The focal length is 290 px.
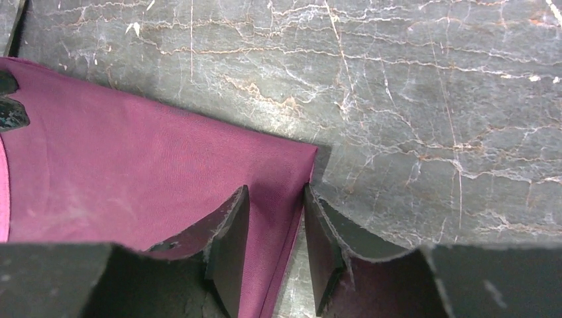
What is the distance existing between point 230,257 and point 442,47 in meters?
0.125

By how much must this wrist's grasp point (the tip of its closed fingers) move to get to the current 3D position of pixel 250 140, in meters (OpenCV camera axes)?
(-0.014, -0.027, 0.007)

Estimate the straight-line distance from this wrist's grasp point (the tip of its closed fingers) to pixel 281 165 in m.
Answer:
0.014

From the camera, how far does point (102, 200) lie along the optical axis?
20.4 centimetres

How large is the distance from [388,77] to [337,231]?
3.33 inches

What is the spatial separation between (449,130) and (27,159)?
296mm

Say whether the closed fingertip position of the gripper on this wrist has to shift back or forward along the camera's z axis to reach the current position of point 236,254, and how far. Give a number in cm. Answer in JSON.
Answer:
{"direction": "back", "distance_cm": 4.9}

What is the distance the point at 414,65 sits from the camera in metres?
0.131

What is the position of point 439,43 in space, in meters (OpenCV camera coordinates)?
(0.071, -0.052, 0.127)

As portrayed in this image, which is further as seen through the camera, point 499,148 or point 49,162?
point 49,162

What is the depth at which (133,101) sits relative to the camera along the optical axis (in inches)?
7.16

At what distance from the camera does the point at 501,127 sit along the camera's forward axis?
122 millimetres

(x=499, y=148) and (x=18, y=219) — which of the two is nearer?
(x=499, y=148)

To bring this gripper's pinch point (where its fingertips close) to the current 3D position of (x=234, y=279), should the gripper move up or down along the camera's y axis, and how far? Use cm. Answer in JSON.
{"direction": "down", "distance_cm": 2.4}

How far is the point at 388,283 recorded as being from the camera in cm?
4.3

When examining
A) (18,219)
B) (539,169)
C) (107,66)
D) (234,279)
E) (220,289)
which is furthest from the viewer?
(18,219)

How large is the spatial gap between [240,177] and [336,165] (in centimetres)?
5.3

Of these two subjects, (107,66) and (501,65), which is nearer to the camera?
(501,65)

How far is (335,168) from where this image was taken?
148 mm

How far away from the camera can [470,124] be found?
126mm

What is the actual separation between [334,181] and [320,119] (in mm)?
33

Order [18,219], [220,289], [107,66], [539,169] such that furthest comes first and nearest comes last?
[18,219]
[107,66]
[539,169]
[220,289]

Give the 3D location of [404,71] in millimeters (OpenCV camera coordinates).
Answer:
(58, -41, 133)

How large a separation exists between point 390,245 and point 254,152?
0.307 ft

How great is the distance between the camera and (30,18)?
218 mm

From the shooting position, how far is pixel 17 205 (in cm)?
23.9

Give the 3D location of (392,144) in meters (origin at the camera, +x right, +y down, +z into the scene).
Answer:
(0.054, -0.008, 0.137)
